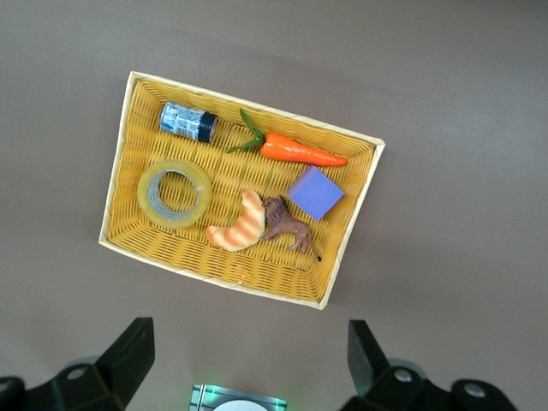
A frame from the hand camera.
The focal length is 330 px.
<question>If you covered the half of the photo that does show the tape, which half would stay visible, left or right?
a. right
b. left</question>
<answer>a</answer>
<question>Is the tape farther from the right or left edge of the photo?
a. left
b. right</question>
<answer>b</answer>
